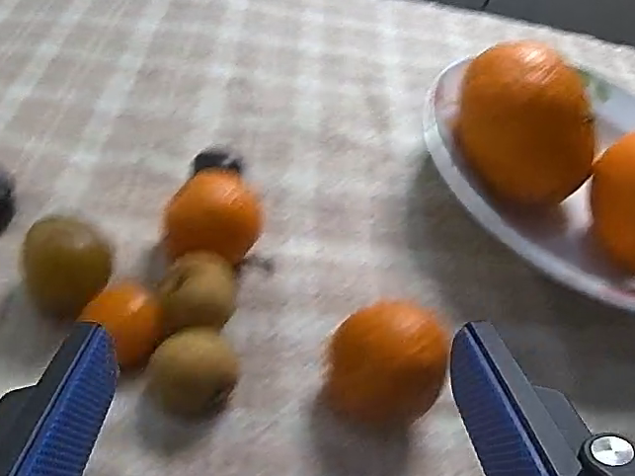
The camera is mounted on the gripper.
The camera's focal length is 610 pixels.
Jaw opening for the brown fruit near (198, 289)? Roughly 2.6 cm.
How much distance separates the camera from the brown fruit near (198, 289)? The camera is 18.7 cm from the brown fruit near (198, 289).
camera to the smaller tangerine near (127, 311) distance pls Approximately 18.2 cm.
